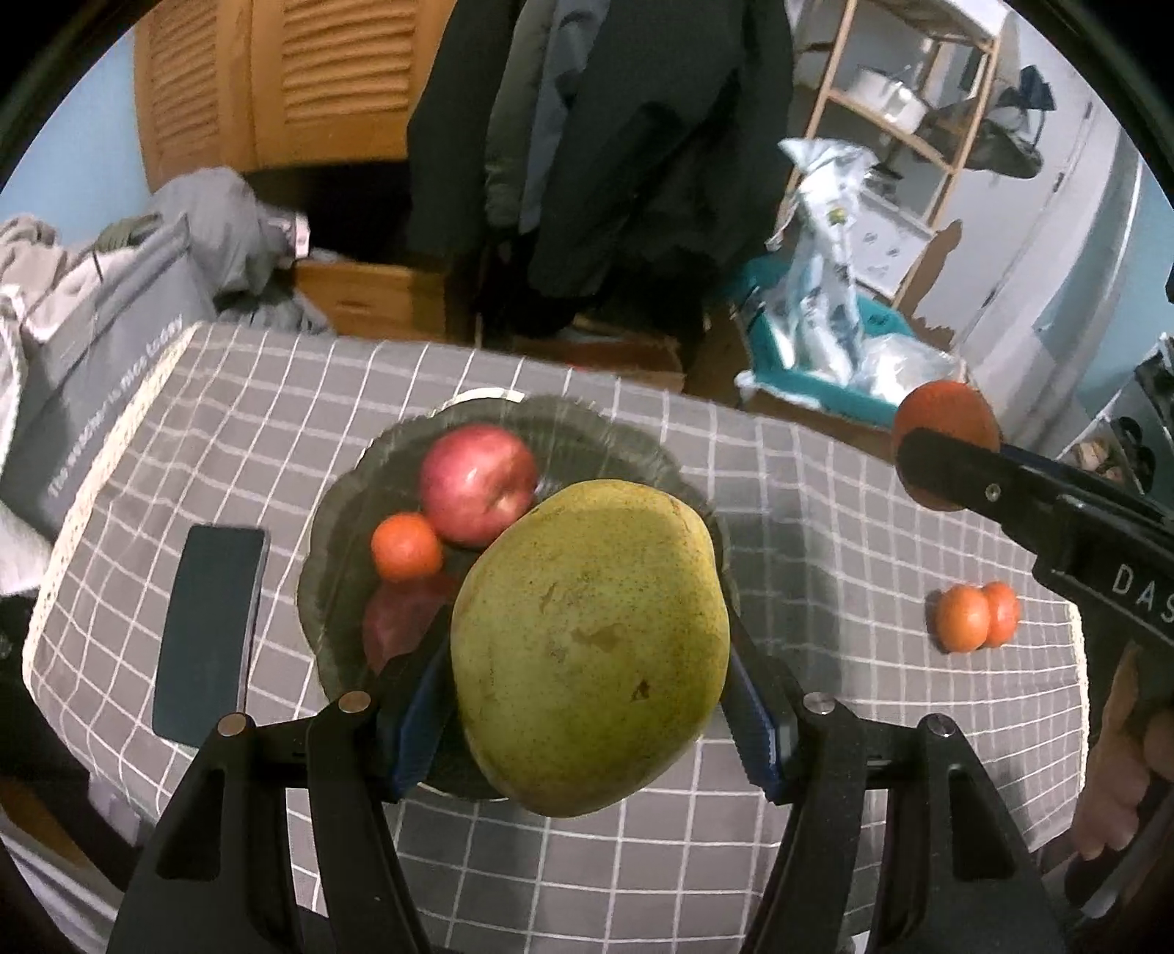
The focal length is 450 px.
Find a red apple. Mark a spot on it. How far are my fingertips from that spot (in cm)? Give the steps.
Where the fingertips would meet: at (583, 612), depth ≈ 13.1 cm
Red apple: at (478, 475), depth ≈ 23.7 cm
Forward = object depth − fingertip depth = 23.7 − 13.1 = 10.6 cm
Right of the fingertips ≈ -5.6 cm
Down from the fingertips ≈ -4.5 cm
Straight-line distance = √(forward² + right² + down²) = √(10.6² + (-5.6)² + (-4.5)²) = 12.8 cm
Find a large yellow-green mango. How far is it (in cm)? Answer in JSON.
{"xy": [588, 624], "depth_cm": 7.2}
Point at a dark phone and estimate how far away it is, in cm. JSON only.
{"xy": [213, 621], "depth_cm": 20.8}
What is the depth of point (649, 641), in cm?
7.3
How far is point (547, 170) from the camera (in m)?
0.408
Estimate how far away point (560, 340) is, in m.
0.772
